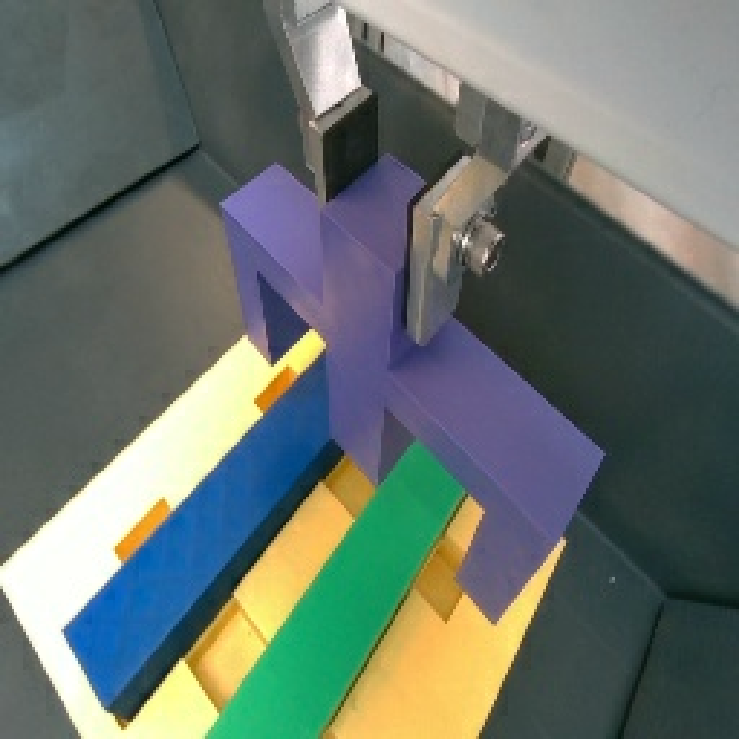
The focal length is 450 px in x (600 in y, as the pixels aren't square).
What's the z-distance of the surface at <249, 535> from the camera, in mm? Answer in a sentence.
The surface at <249, 535> lies at roughly 233 mm from the camera.
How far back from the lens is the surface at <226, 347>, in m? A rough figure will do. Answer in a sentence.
The surface at <226, 347> lies at roughly 0.38 m from the camera.
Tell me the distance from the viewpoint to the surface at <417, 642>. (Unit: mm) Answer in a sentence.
The distance from the camera to the surface at <417, 642> is 242 mm.
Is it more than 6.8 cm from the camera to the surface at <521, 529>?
yep
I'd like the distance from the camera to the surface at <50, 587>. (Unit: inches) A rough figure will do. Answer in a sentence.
The range from the camera to the surface at <50, 587> is 9 in.
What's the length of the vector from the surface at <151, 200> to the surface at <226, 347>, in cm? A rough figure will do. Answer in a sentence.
The segment joining the surface at <151, 200> and the surface at <226, 347> has a length of 17 cm.
